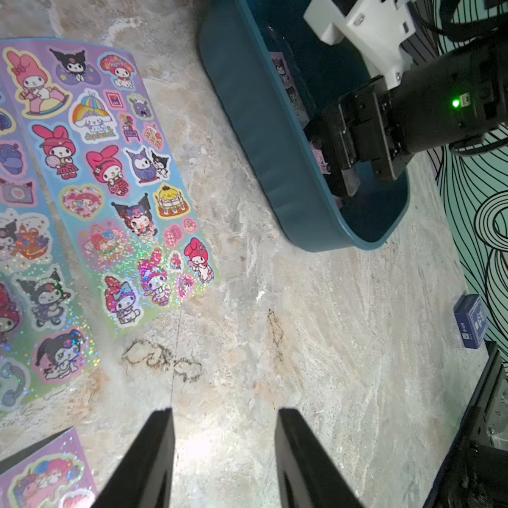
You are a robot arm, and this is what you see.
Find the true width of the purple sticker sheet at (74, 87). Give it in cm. Around 8.7 cm, I'd say.
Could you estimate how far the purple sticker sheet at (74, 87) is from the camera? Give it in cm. The purple sticker sheet at (74, 87) sits about 17.9 cm away.
